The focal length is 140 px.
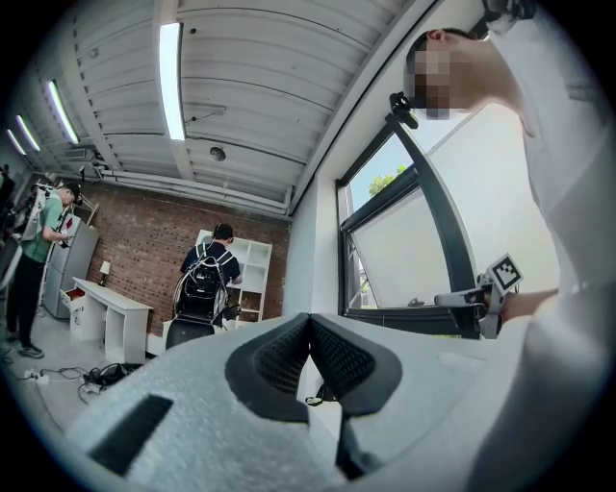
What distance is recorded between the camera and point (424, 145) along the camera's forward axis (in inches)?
28.84

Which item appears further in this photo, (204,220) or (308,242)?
(204,220)

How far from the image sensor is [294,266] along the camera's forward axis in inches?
72.00

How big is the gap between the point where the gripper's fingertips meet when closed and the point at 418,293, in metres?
0.992

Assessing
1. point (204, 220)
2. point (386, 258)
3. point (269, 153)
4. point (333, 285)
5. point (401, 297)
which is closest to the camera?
point (401, 297)

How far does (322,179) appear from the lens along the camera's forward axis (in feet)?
5.522

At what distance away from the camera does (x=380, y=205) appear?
100.5 centimetres

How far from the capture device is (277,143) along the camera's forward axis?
1.599 metres

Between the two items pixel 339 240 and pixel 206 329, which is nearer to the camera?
pixel 206 329

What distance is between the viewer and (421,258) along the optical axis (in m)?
0.788

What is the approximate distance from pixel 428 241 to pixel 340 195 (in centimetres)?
112.0

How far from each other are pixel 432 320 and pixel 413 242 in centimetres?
52.3

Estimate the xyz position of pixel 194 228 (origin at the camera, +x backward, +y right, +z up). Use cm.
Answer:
(-191.2, -176.4, 24.6)

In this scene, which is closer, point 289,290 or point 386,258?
point 386,258

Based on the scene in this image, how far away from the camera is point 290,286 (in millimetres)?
1813

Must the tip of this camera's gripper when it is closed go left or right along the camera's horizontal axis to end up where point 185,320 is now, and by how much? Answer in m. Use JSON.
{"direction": "left", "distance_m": 0.786}

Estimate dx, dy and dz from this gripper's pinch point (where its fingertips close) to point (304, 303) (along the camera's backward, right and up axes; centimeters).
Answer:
(-112.3, -4.2, -47.5)

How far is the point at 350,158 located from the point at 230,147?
156.9 centimetres

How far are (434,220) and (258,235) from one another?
7.358 ft

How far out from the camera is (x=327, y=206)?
60.53 inches

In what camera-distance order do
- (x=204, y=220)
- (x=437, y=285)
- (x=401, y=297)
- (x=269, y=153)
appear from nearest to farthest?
(x=437, y=285), (x=401, y=297), (x=269, y=153), (x=204, y=220)

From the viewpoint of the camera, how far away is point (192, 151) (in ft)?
5.188

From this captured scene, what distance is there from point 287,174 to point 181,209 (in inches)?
72.19

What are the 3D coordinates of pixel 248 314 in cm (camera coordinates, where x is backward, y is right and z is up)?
(-180.2, -82.3, -97.9)

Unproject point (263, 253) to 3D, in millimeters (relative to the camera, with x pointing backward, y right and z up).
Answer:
(-1976, -634, -130)

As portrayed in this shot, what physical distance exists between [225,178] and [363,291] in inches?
101.78

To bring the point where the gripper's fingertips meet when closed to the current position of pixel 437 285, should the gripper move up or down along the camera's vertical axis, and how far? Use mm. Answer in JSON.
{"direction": "down", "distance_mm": 190}
